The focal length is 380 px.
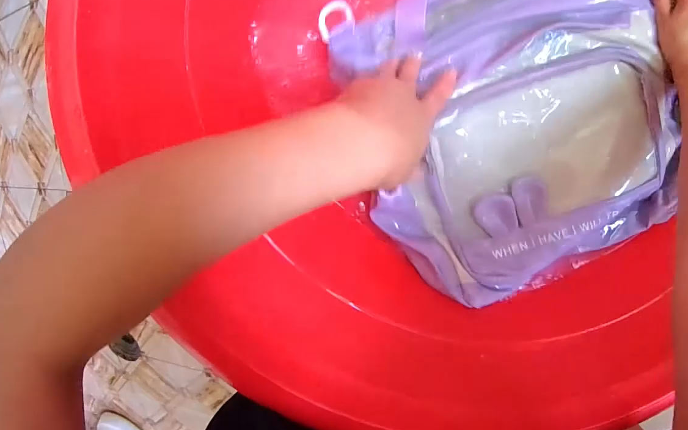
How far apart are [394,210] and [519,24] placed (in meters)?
0.221

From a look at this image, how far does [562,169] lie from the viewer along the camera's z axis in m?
0.358

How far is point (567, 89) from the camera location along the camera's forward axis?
305mm

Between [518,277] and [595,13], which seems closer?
[595,13]

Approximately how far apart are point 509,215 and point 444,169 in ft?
0.295

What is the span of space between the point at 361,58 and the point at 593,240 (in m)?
0.314

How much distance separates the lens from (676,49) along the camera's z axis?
9.05 inches

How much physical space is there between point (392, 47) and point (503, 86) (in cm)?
11.2

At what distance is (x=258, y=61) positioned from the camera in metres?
0.333

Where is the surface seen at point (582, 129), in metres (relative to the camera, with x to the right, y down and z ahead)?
(0.243, -0.092, 0.325)

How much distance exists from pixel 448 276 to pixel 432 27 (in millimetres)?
245

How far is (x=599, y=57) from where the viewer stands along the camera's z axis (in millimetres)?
278

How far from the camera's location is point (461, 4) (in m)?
0.298

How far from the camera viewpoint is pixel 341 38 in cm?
32.4

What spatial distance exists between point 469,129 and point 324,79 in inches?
5.76

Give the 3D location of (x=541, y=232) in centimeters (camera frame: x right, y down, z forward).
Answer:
(20.7, 1.8, 35.6)

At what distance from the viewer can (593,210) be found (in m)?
0.331

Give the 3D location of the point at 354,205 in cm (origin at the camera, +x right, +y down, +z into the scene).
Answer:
(1.1, -1.0, 39.1)

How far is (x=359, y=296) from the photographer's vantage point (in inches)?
13.39
